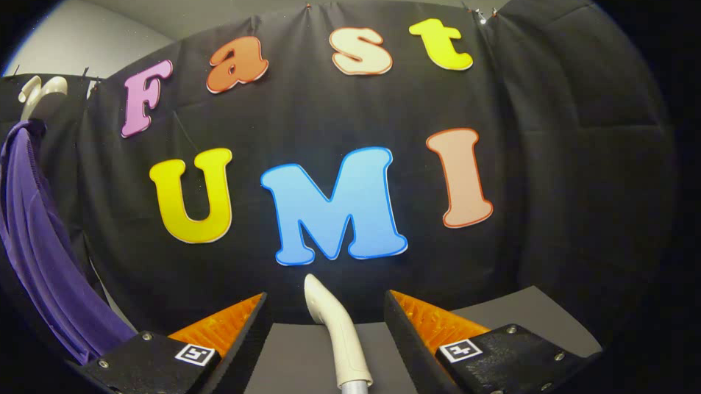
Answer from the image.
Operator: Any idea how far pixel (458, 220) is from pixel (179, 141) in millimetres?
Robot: 874 mm
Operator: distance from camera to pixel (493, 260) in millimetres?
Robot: 601 mm
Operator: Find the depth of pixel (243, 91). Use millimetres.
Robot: 614 mm
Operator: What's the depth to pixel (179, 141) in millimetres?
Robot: 606 mm
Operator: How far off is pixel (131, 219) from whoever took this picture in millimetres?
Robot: 576 mm
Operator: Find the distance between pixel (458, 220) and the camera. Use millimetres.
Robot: 605 mm
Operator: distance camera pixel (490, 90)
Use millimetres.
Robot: 586 mm
